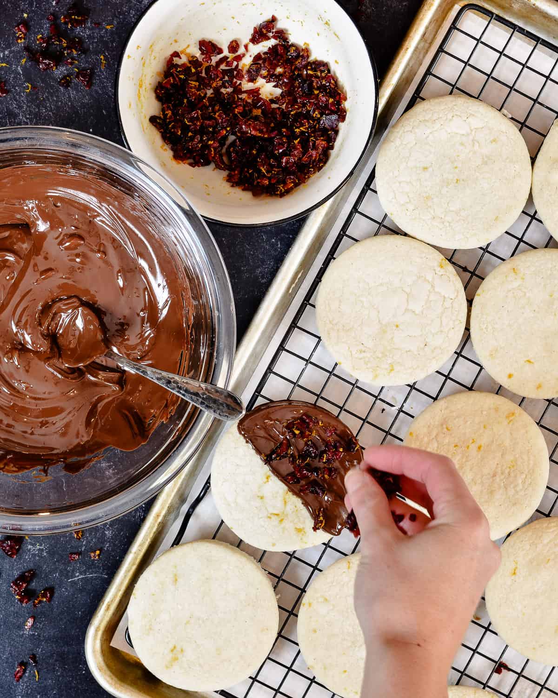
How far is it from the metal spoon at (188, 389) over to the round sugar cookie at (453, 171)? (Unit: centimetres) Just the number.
20.6

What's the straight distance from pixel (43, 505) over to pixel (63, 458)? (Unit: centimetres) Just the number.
2.8

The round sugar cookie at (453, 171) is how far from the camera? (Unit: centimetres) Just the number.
52.5

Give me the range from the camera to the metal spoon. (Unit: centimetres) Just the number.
44.6

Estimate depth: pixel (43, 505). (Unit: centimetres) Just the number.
47.4

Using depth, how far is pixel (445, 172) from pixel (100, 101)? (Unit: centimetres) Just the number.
20.9

